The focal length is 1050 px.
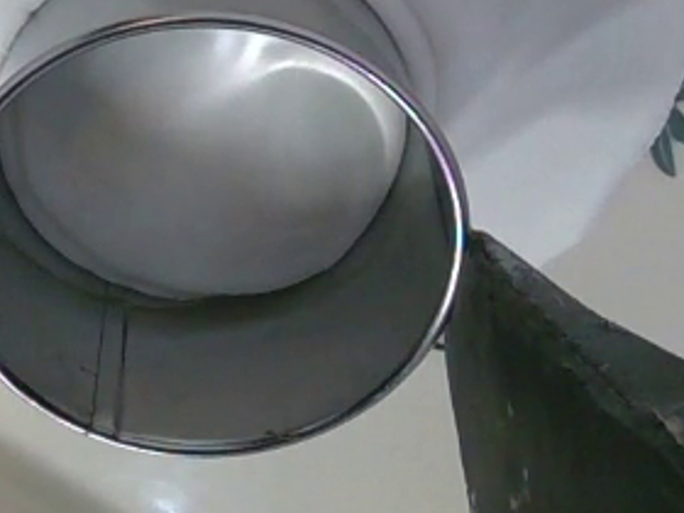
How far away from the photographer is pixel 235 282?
0.163 m

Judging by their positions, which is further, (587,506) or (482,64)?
(482,64)

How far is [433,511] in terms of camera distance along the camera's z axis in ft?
0.717

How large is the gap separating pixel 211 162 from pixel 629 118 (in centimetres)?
6.2

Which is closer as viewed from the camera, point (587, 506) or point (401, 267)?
point (587, 506)

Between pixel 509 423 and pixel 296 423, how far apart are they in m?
0.038

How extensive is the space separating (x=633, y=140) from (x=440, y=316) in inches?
1.86

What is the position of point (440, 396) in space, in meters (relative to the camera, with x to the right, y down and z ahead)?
(0.017, 0.025, 0.200)

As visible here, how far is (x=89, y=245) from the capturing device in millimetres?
158

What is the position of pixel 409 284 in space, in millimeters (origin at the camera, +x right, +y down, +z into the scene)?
(9, 4, 146)

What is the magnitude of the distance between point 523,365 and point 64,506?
12.6 centimetres

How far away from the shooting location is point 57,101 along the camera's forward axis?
146 mm

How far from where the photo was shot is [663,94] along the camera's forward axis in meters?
0.159

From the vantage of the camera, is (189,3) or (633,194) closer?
(189,3)

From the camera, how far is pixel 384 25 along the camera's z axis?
0.145 m

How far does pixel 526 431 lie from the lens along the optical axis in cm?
11.2

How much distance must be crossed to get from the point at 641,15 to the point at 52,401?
0.097 meters

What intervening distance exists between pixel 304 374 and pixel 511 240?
0.043 m

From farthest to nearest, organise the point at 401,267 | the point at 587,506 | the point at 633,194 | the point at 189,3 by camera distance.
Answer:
the point at 633,194
the point at 401,267
the point at 189,3
the point at 587,506

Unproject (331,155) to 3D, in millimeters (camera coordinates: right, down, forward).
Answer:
(-2, -15, 154)

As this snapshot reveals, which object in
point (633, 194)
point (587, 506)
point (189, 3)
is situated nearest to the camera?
point (587, 506)

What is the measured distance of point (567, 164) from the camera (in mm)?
164

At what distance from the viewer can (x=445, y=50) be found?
0.490 ft
